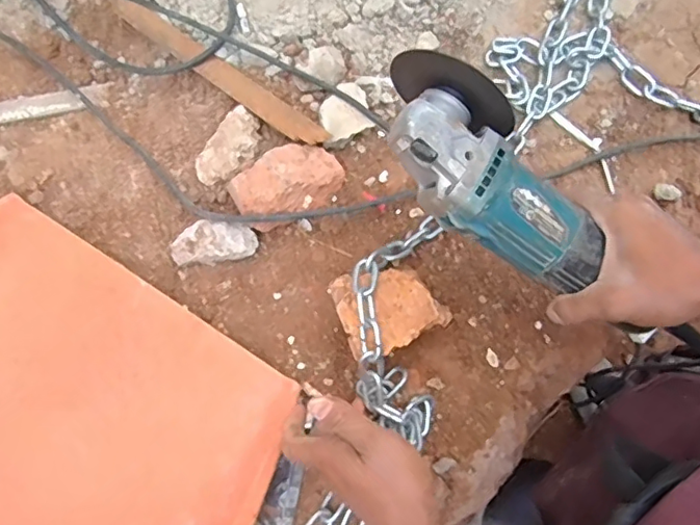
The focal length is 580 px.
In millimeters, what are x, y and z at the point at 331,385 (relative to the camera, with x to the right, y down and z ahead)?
(-18, 121, 584)

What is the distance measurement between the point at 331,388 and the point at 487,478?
0.178 m

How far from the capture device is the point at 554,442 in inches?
49.46

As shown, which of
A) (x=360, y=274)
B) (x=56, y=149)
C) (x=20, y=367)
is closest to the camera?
(x=360, y=274)

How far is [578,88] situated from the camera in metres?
0.607

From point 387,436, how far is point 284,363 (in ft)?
0.592

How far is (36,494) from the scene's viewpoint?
0.571 meters

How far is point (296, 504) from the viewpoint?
556mm

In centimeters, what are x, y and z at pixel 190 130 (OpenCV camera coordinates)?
(-17.7, -14.8, 65.0)

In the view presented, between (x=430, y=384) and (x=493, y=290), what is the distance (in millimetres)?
112

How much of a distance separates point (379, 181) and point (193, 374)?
27.0 cm

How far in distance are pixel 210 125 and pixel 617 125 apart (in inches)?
17.15

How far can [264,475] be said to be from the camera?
52.3 centimetres

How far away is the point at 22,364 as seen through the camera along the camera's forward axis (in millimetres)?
597

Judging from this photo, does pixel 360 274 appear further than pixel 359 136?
No

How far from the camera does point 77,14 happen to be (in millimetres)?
674

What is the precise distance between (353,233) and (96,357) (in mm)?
284

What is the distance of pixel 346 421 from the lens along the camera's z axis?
0.448 m

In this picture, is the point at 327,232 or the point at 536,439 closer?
the point at 327,232

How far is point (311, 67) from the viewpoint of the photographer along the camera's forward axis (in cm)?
60.5

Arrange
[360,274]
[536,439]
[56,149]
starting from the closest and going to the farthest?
[360,274], [56,149], [536,439]

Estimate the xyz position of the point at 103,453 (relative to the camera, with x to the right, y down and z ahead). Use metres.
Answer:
(-0.234, 0.181, 0.573)

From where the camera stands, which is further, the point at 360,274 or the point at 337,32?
the point at 337,32
